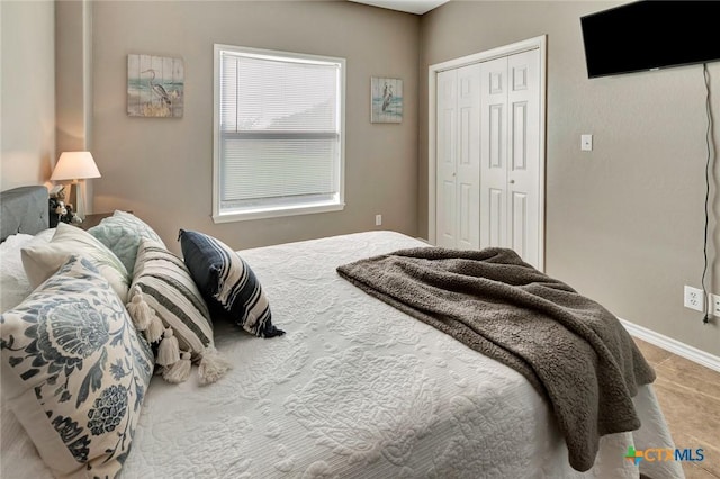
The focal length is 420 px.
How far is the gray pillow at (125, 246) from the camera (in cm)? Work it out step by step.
Edge pixels: (88, 229), (131, 276)
Real size ≈ 24.1 cm
Size in pixels = √((131 − 88)² + (276 − 229)²) = 64 px
Distance = focal length × real size / size in pixels = 420 × 24.1 / 64 = 158.2 cm
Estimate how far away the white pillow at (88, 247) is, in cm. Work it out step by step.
Edge pixels: (20, 253), (126, 269)
Real size ≈ 30.6 cm
Size in pixels = √((126 − 20)² + (269 − 253)²) = 107 px
Distance = focal length × real size / size in pixels = 420 × 30.6 / 107 = 120.1 cm
